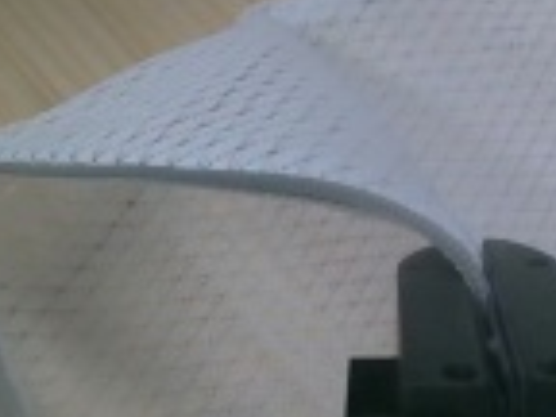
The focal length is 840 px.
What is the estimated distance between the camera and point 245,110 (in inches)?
7.04

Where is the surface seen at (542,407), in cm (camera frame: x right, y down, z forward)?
(2.5, 1.9, 7.6)

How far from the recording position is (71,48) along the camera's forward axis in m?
0.266

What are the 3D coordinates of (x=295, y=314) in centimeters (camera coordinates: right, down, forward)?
(0.5, 2.7, 21.0)

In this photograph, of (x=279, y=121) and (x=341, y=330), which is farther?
(x=341, y=330)

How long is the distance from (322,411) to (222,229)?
53 millimetres

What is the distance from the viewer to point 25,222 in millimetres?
219

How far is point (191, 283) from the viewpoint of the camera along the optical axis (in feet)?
0.708

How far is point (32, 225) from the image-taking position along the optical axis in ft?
0.720

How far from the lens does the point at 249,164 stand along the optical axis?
0.517 ft

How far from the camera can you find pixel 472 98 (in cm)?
23.8

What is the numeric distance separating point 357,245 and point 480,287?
0.114 meters

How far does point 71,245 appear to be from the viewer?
21.9 cm

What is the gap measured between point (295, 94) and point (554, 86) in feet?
0.303

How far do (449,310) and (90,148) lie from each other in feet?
0.320

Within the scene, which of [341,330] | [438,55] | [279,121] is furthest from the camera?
[438,55]

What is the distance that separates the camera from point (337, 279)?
21.2 centimetres

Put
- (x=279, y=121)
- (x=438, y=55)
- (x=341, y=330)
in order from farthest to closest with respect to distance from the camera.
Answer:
1. (x=438, y=55)
2. (x=341, y=330)
3. (x=279, y=121)

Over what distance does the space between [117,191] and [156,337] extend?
0.040 metres

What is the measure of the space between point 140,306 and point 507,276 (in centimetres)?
13.2

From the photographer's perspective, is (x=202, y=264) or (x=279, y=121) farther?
(x=202, y=264)

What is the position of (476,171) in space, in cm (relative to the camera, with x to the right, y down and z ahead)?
(5.5, -1.0, 22.6)
